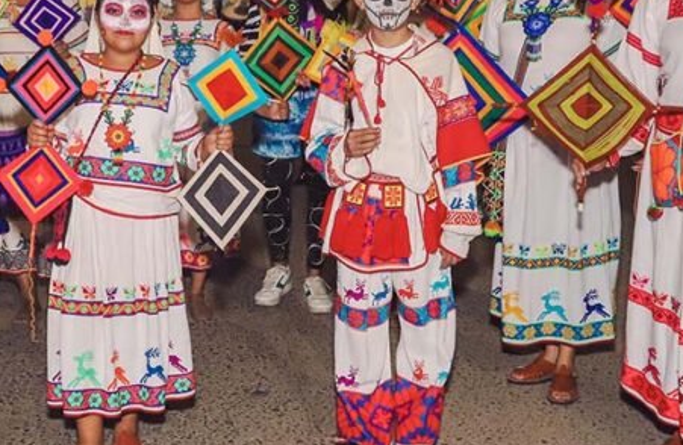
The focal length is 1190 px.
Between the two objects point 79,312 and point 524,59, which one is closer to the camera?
point 79,312

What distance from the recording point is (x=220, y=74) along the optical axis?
4.54m

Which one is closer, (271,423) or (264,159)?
(271,423)

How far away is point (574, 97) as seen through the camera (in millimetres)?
4708

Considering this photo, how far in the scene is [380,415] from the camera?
4.85 metres

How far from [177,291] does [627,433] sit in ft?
6.89

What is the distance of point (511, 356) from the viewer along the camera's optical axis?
20.9ft

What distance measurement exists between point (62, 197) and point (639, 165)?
2.35 meters

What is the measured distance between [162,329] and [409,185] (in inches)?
44.1

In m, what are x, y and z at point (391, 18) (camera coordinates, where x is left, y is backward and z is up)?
(-0.19, -4.57, 0.78)

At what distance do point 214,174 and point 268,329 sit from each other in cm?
241

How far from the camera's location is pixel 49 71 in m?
4.32

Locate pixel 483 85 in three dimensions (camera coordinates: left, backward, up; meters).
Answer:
(-0.57, -4.87, 0.56)

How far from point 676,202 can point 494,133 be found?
2.51ft

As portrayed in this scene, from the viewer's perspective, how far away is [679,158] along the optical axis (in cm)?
467

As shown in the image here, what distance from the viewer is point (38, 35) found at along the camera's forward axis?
4817 millimetres

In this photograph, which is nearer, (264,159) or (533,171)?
(533,171)

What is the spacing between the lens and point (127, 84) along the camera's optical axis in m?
4.54

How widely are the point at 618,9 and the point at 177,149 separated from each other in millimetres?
2232

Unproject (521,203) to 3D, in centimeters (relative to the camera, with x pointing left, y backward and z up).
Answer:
(-85, -576, 9)

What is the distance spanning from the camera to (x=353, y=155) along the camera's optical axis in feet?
15.0

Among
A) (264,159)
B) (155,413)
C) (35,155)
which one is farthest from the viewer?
(264,159)

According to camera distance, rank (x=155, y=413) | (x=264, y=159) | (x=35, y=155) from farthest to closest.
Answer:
1. (x=264, y=159)
2. (x=155, y=413)
3. (x=35, y=155)
